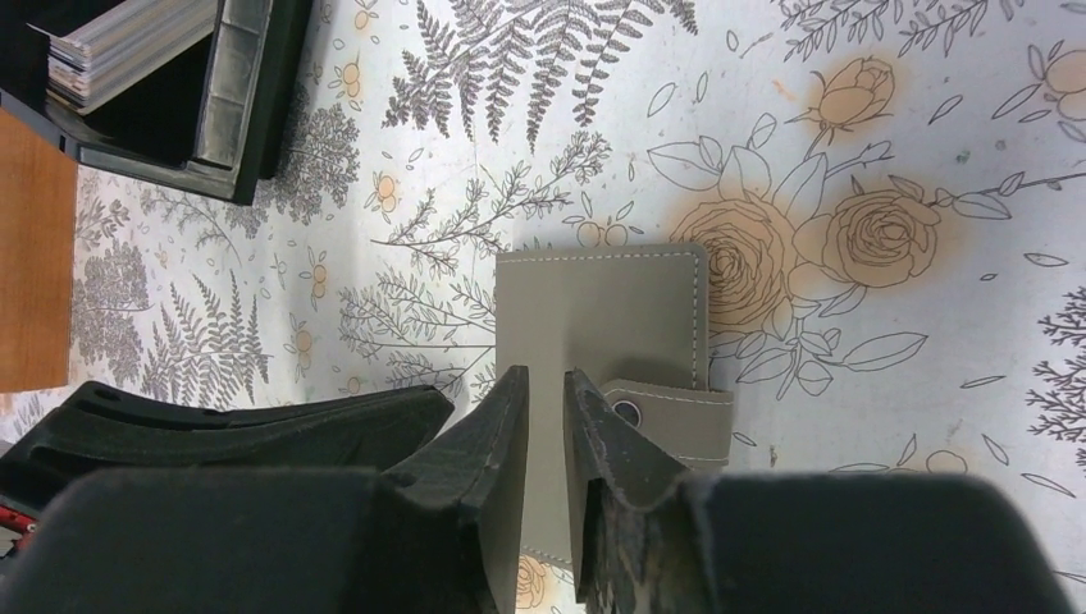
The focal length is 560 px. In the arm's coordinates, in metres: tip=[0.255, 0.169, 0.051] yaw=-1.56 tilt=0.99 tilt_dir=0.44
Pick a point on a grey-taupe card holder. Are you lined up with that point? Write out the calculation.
Grey-taupe card holder: pixel (601, 307)
Spot straight below the gripper: (620, 365)
Offset right in the picture ≈ -0.001 m
Offset up in the picture ≈ 0.020 m
Picture right, in the arm's axes = (cos(yaw), sin(yaw)) = (cos(-1.56), sin(-1.56)) = (0.011, -1.000)
Picture up, in the arm's axes = (-sin(yaw), cos(yaw)) = (1.000, 0.011)
Move = offset right × picture right + offset up × picture up = -0.001 × (0.011, -1.000) + 0.020 × (1.000, 0.011) = (0.020, 0.001) m
Goal = tip + move = (0.255, 0.169) + (0.020, 0.001) = (0.275, 0.170) m
Distance to move = √(0.020² + 0.001²) = 0.02002 m
Lined up (within 0.02 m)? 0.02002 ≥ 0.02, so no
